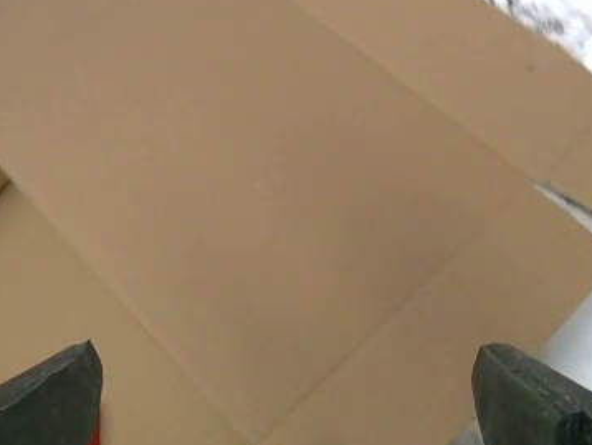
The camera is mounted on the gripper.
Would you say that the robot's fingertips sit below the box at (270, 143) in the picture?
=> Yes.
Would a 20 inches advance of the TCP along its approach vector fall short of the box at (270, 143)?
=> no
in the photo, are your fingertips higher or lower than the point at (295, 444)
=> In the photo, the fingertips appear higher than the point at (295, 444).
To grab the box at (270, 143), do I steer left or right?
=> The answer is left.
